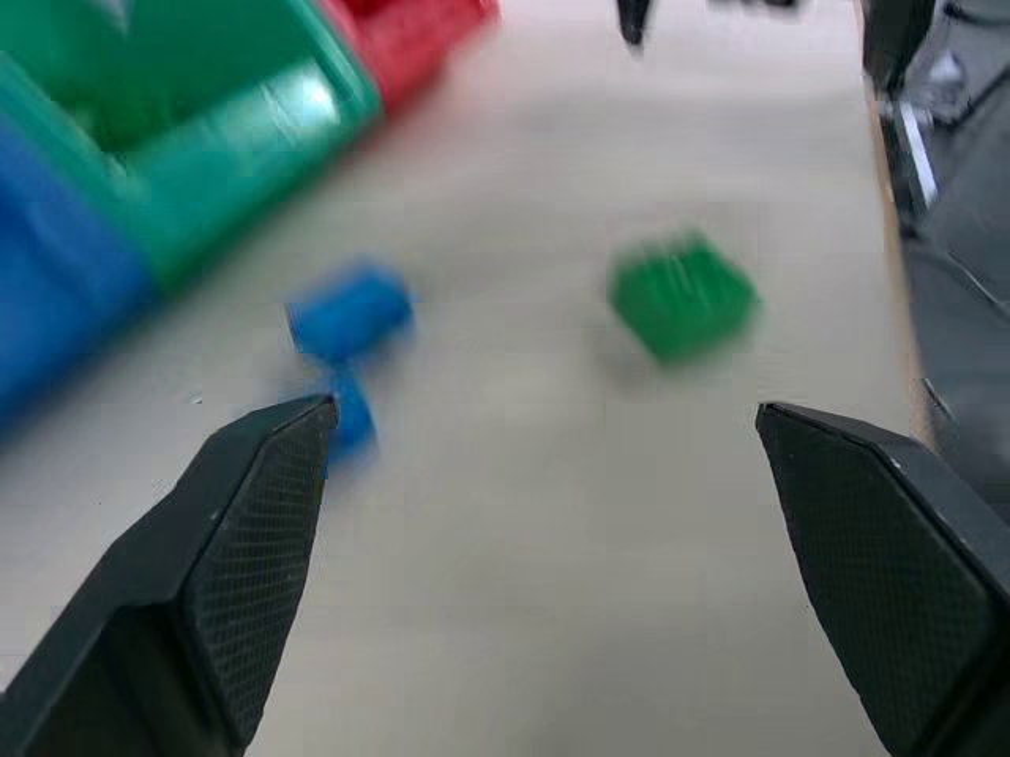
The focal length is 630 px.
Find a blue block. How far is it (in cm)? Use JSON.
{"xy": [341, 322], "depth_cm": 18.0}
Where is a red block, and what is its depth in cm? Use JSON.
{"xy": [404, 40], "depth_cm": 27.1}
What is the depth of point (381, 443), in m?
0.168
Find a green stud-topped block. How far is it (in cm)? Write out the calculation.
Pixel: (679, 292)
Opposite edges: (625, 324), (732, 265)
Size in the image = sqrt((732 - 625)^2 + (324 - 265)^2) = 122 px
Actual size ≈ 3.9 cm
Distance from the camera = focal length * actual size / size in the image = 630 * 3.9 / 122 = 20.1 cm
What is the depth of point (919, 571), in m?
0.065
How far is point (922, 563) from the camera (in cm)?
6.4
